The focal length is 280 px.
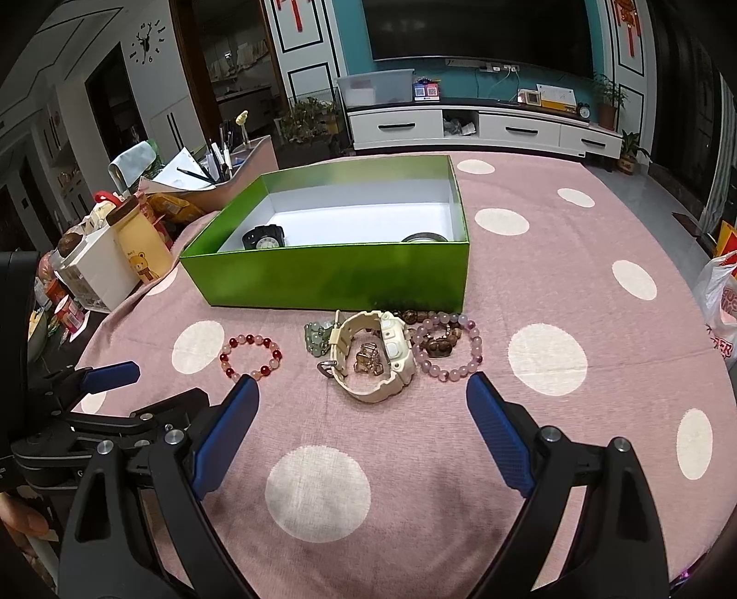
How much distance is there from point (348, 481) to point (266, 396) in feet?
0.312

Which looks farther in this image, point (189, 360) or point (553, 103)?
point (553, 103)

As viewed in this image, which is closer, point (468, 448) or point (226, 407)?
point (226, 407)

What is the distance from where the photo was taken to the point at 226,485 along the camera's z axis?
156 mm

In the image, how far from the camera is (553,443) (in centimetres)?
6.2

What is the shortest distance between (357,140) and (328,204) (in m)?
1.571

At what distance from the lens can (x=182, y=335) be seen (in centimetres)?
27.1

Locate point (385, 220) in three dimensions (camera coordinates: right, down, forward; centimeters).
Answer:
(2.8, -10.2, 35.5)

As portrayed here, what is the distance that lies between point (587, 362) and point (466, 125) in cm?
189.0

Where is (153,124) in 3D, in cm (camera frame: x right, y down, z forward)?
(-212.5, -176.5, 184.2)

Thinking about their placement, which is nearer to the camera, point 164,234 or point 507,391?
point 507,391

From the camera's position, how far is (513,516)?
0.116 m

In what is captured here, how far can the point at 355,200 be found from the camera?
38.9 centimetres

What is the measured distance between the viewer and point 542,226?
1.002ft

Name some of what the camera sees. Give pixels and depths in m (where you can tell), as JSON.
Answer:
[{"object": "black watch", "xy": [265, 238], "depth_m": 0.313}, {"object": "lilac bead bracelet", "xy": [447, 346]}, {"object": "green box", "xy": [332, 276], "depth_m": 0.227}, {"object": "plastic bag", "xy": [718, 300]}, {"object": "cream watch", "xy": [378, 360], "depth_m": 0.208}, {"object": "yellow bear bottle", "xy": [140, 243], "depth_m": 0.326}]

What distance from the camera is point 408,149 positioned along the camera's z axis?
1692 mm

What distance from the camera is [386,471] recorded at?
0.156 metres

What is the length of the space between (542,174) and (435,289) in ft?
1.345
